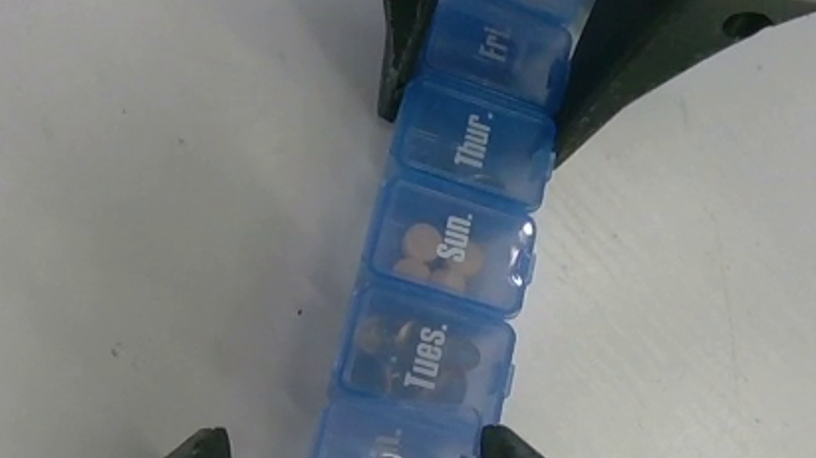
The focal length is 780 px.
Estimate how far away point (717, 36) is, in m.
0.14
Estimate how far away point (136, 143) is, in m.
0.20
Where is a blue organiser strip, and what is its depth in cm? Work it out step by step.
Position in the image: (423, 373)
Opposite edges: (376, 210), (533, 247)
Apparent size = √((533 − 376)² + (247 − 210)²) = 161 px
Actual size ≈ 3.9 cm
Depth = focal length × actual size ÷ apparent size = 780 × 3.9 ÷ 161 = 18.9 cm
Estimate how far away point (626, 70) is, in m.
0.16
